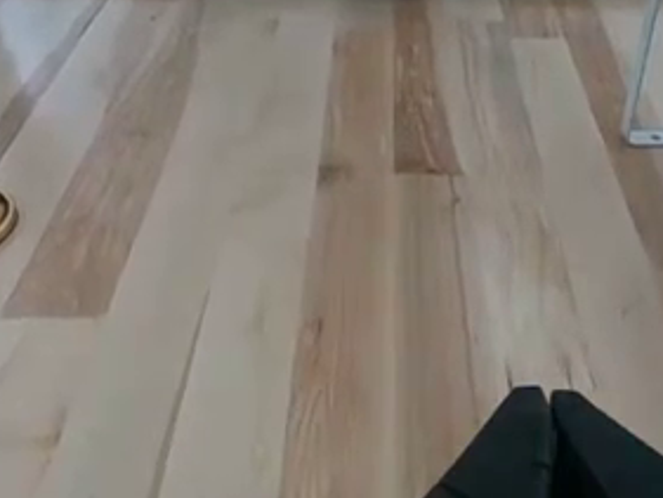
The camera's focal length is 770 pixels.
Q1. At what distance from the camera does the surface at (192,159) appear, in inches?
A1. It's about 17.9 inches away.

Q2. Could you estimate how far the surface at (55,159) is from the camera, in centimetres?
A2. That's 46.0 centimetres.

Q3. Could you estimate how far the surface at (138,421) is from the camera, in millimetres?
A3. Its depth is about 316 millimetres.

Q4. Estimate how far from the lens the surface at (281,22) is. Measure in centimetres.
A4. Somewhere near 58.9 centimetres.

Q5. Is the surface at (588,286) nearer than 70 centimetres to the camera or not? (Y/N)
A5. Y

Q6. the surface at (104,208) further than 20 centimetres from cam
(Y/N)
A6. Y

